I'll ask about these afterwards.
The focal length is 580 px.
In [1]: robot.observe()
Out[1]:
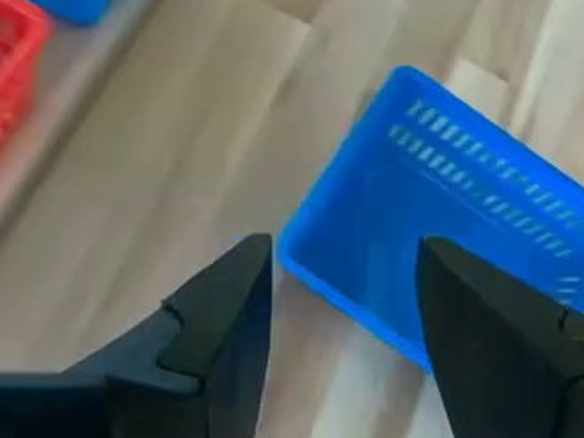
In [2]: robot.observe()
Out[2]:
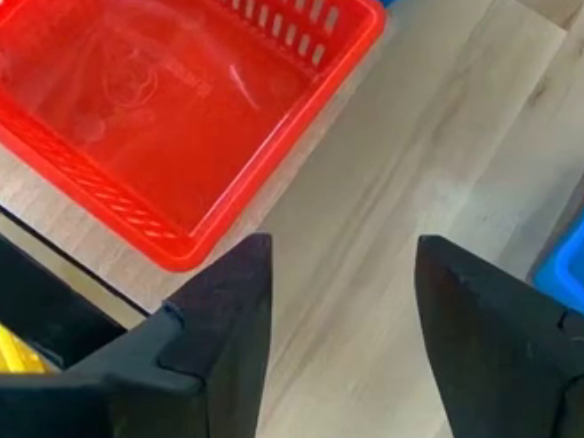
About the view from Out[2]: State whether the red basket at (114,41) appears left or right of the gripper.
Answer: Left.
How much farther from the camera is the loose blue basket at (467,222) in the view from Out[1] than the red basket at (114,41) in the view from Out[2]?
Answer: 6.8 cm.
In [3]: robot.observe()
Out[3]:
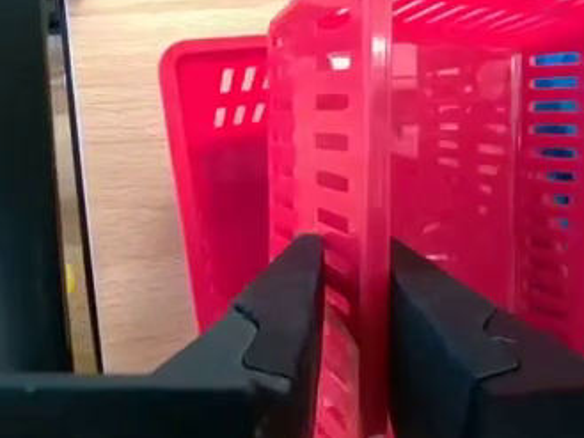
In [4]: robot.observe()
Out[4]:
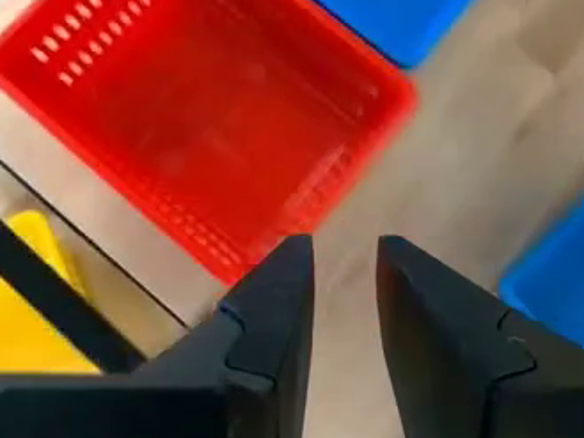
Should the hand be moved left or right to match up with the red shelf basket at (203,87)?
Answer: Left.
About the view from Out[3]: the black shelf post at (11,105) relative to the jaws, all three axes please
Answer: 4.9 cm left, 3.6 cm up, 2.2 cm back.
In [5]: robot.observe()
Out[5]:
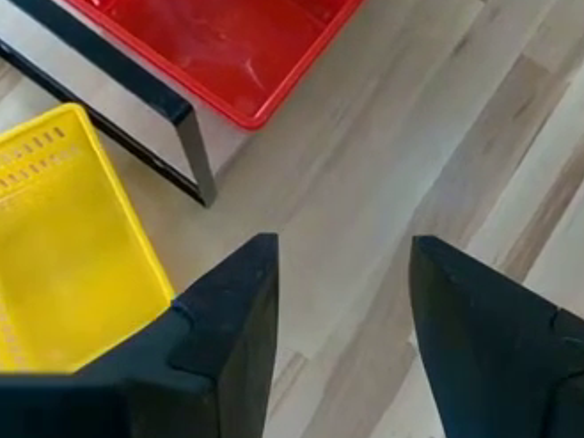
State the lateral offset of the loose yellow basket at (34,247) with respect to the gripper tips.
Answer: 19.0 cm left.
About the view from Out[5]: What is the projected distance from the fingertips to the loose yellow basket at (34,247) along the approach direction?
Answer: About 24.3 cm.
